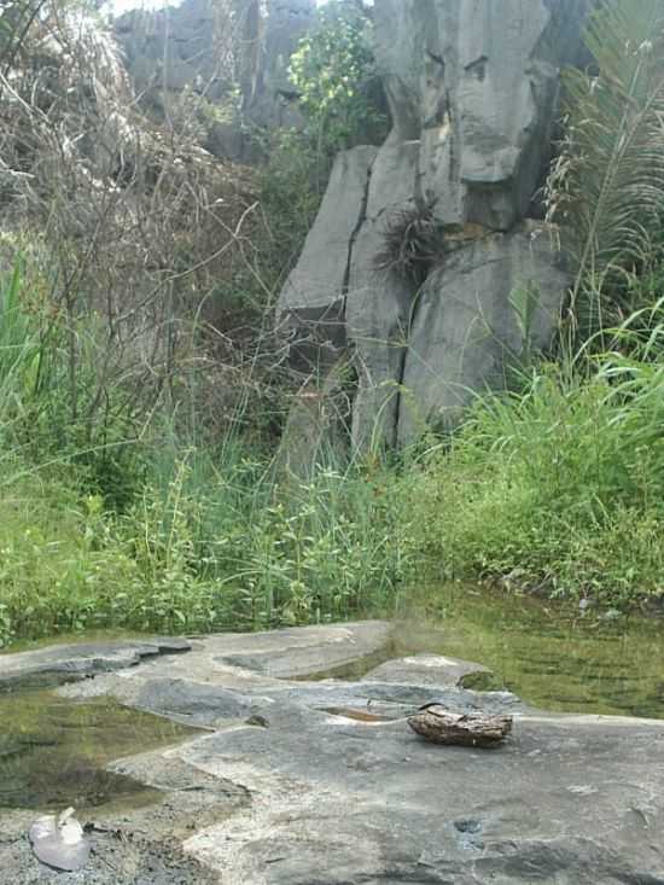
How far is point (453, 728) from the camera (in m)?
2.344
